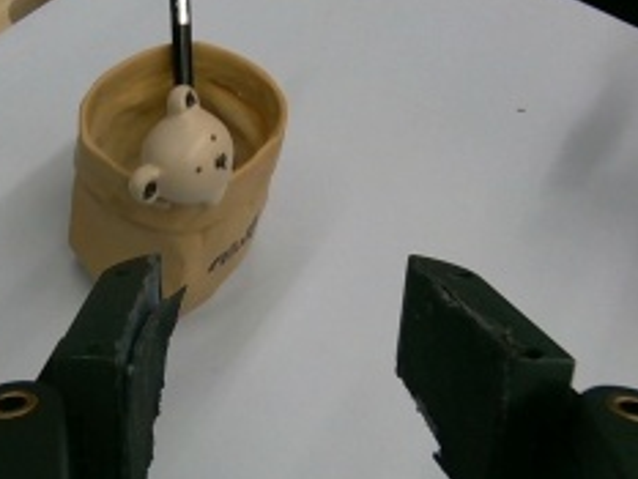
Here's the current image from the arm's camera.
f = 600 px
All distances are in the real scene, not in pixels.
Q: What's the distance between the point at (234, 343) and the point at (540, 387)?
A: 0.183 m
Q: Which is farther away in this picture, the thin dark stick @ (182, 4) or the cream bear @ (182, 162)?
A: the thin dark stick
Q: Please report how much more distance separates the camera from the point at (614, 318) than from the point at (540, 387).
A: 0.233 m
